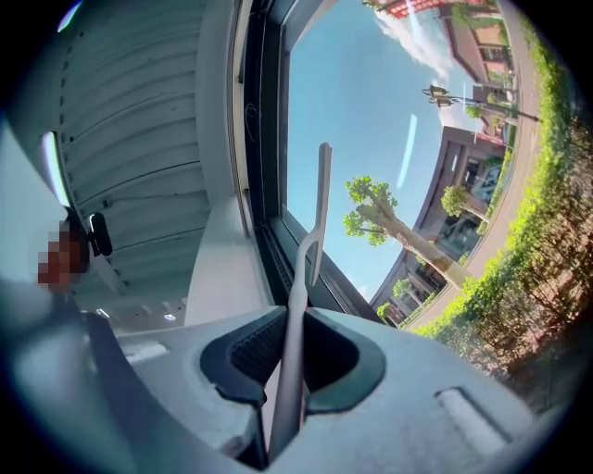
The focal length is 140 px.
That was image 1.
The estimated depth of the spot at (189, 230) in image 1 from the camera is 130.0cm.
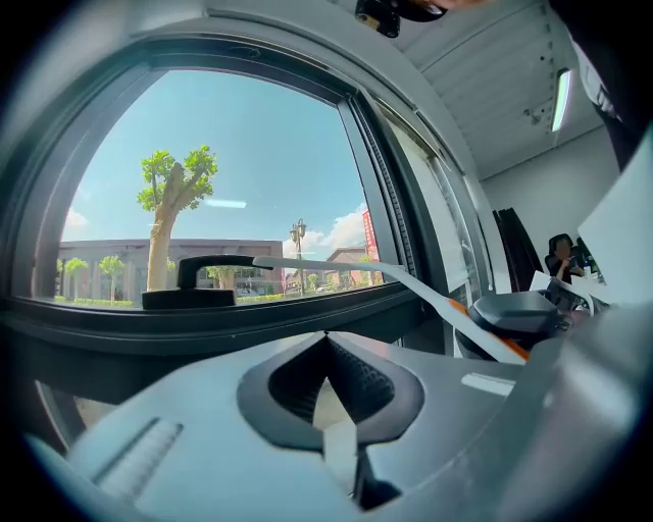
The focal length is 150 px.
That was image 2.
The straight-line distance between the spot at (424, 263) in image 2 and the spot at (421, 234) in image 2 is 6.6cm.
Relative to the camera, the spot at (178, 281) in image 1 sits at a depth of 151.6cm.
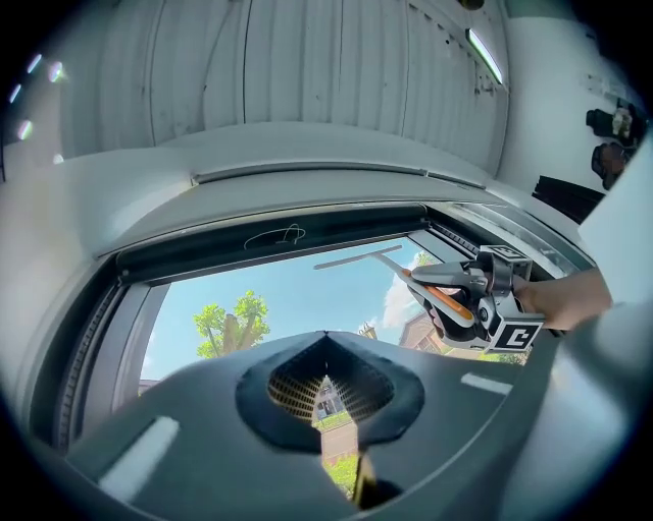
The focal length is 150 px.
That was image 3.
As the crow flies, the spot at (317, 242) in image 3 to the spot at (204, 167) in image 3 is 86.8cm.
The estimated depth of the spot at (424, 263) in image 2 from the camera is 30.2cm.
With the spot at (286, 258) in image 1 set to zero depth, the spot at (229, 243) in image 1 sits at 15.7cm.
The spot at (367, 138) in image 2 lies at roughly 37.8cm from the camera.
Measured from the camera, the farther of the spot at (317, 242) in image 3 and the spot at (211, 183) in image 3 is the spot at (211, 183) in image 3.
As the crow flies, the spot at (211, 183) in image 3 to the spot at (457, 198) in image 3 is 106.8cm.
